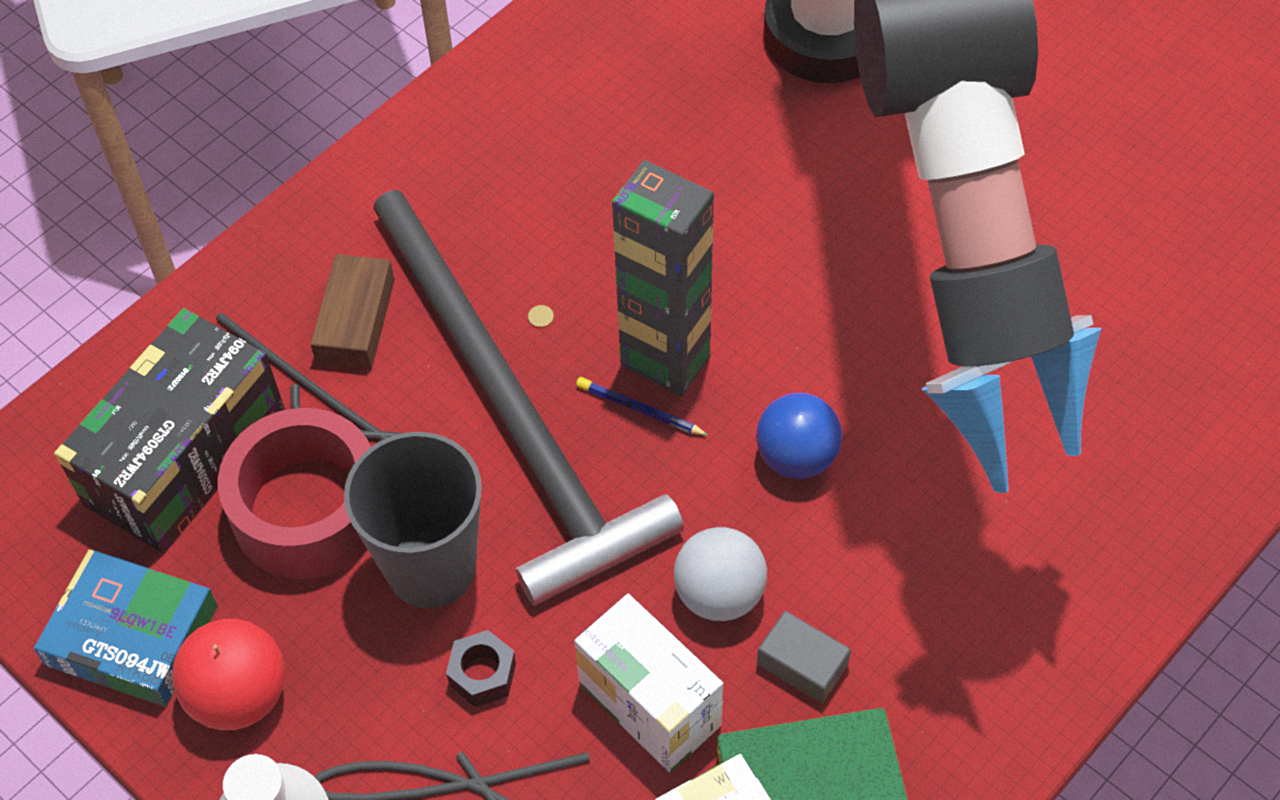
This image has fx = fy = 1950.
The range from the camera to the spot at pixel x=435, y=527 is 128 centimetres.
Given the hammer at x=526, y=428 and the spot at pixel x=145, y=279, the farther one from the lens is the spot at pixel x=145, y=279.
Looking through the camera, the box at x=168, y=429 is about 125 centimetres away.
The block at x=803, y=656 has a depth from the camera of 121 centimetres.
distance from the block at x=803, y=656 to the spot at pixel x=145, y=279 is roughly 145 centimetres
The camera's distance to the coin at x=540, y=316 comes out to 137 centimetres.
